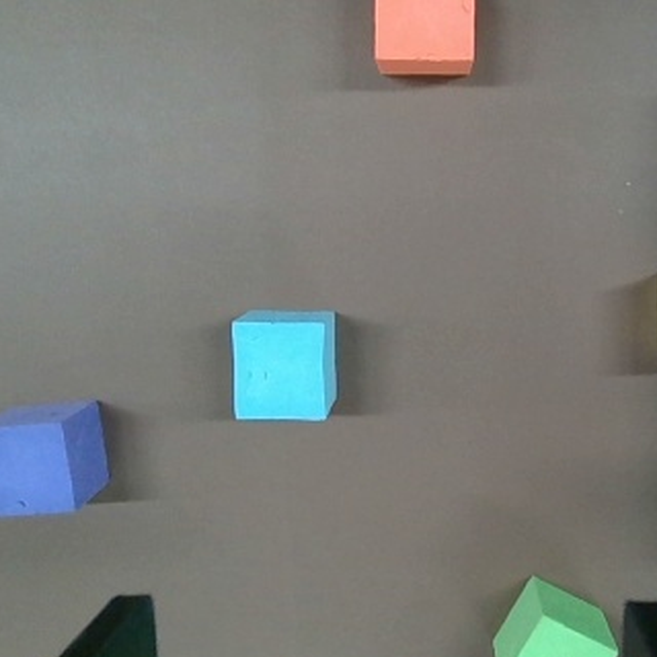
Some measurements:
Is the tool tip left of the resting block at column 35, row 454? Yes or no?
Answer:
No
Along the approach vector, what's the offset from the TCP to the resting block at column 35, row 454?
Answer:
13.3in
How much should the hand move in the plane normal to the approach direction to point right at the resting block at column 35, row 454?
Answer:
Left 9.8in and down 2.3in
